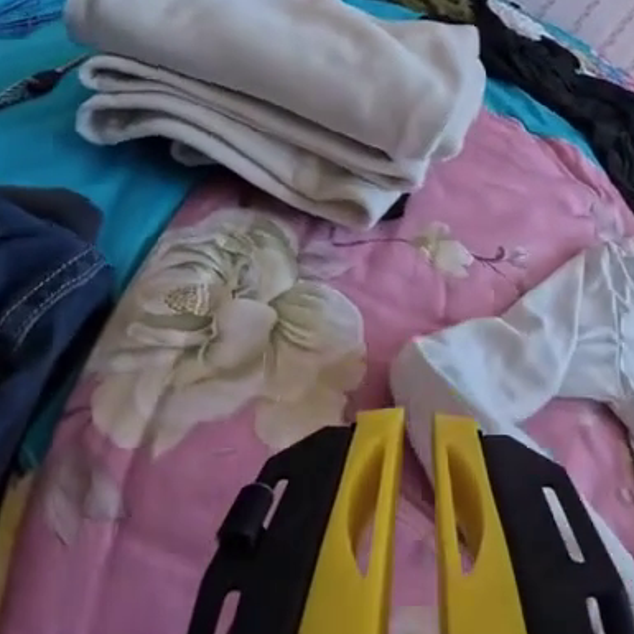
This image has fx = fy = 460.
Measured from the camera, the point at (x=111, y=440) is 23.8 centimeters away.
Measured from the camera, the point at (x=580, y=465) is 29.8 centimeters away.
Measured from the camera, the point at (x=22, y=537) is 20.3 centimeters away.
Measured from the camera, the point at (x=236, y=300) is 32.1 centimeters away.
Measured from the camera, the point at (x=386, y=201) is 35.9 centimeters away.
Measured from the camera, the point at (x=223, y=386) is 27.4 centimeters away.
